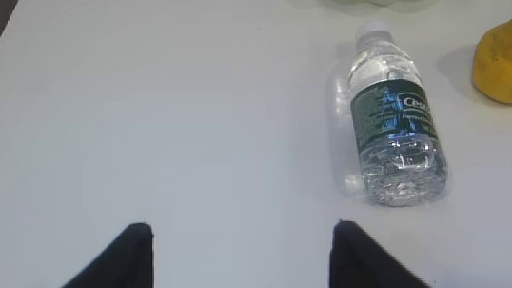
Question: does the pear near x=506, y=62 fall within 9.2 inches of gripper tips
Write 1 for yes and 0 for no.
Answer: 0

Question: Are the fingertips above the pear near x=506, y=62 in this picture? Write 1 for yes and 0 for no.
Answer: 0

